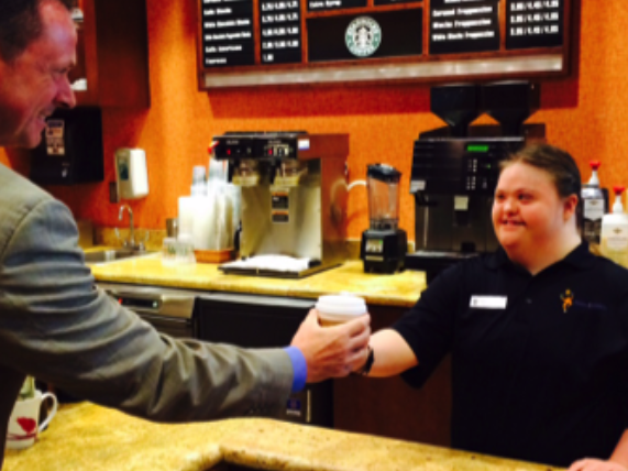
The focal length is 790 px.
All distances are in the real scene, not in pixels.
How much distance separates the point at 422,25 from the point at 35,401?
2.79m

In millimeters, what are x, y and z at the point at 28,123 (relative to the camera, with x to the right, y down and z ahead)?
(-439, -171, 1224)

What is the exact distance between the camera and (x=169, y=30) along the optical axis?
449cm

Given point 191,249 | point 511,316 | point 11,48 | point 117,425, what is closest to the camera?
point 11,48

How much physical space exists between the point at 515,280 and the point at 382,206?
1751 mm

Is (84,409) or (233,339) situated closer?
(84,409)

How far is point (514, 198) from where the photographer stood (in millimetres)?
2024

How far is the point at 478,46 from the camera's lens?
3.65m

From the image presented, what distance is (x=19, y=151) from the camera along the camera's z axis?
16.1 feet

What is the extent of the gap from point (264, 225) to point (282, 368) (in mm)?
2495

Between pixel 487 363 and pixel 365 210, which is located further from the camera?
pixel 365 210

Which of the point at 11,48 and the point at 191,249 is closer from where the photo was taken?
the point at 11,48

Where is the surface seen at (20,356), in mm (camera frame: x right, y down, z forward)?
(-373, 153, 1006)

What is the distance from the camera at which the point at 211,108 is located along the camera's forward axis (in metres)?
4.43

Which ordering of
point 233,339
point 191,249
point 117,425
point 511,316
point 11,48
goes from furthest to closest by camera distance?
point 191,249, point 233,339, point 511,316, point 117,425, point 11,48

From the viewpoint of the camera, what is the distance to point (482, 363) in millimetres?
2035

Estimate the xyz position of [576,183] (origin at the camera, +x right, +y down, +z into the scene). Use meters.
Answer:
(0.70, -0.14, 2.08)

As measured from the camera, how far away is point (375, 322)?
311cm

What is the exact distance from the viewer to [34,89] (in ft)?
3.85

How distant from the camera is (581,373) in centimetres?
189

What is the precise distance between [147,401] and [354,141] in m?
3.03

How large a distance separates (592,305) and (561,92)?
1876 mm

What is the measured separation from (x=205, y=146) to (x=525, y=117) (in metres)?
2.01
